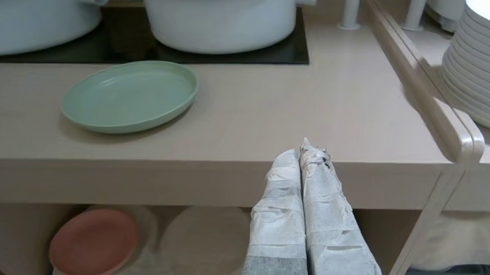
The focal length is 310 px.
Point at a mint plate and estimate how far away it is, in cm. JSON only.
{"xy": [129, 96], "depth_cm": 47.3}
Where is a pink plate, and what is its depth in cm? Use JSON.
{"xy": [92, 243], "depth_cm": 76.3}
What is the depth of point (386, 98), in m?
0.47
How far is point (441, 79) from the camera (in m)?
0.47
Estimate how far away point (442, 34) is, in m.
0.68
